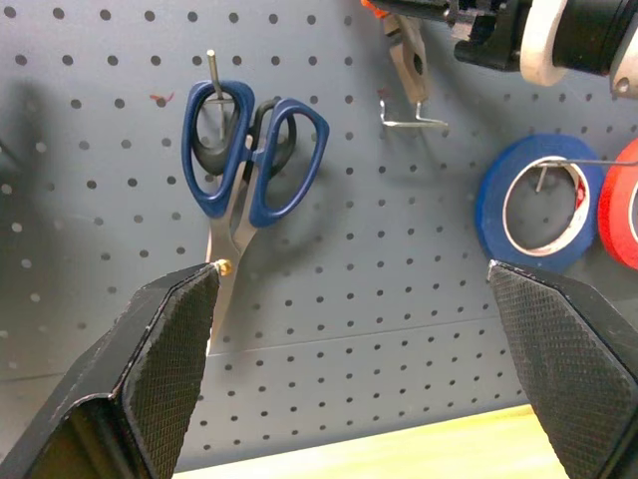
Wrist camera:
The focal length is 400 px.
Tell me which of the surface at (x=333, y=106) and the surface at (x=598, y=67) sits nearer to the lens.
Should be the surface at (x=598, y=67).

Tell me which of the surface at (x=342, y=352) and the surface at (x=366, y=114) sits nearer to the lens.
Should be the surface at (x=366, y=114).

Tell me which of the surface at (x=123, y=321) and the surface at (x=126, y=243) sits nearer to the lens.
Should be the surface at (x=123, y=321).

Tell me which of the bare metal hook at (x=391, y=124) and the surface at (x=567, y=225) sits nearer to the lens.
Should be the bare metal hook at (x=391, y=124).

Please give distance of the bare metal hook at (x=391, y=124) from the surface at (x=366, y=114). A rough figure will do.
Roughly 2 centimetres.

